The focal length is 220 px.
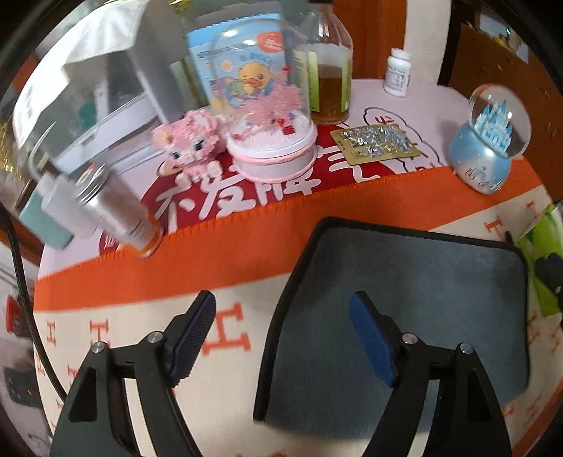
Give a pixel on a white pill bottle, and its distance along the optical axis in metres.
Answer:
(398, 72), 0.274 metres

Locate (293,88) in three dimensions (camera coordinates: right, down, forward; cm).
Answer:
(1.4, -16.0, 19.3)

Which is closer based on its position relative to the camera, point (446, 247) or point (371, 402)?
point (371, 402)

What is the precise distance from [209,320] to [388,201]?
20.5cm

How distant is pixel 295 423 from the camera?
12.3cm

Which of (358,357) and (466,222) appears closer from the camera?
(358,357)

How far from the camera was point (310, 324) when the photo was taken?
0.524 ft

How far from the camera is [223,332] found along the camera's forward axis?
17.2 cm

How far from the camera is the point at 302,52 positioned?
19.0cm

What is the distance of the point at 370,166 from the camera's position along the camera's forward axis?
9.32 inches

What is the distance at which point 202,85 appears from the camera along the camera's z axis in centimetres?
24.1

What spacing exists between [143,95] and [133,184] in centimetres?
14.4

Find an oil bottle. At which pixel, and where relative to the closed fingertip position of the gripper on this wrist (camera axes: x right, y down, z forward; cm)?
(331, 81), offset (6.4, -23.2, 8.4)

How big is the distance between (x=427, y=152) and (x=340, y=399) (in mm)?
321

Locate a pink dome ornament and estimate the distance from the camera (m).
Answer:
(271,116), 0.200 m

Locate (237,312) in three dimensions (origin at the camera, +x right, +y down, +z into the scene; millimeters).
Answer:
(-37, 64, 179)

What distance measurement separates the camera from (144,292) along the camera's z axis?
0.196m

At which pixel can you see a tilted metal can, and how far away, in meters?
[116,207], 0.159 meters

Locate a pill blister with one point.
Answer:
[377,142]

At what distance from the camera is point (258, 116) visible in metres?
0.198

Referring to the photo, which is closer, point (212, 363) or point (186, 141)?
point (212, 363)

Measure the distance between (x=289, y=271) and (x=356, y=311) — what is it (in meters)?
0.096
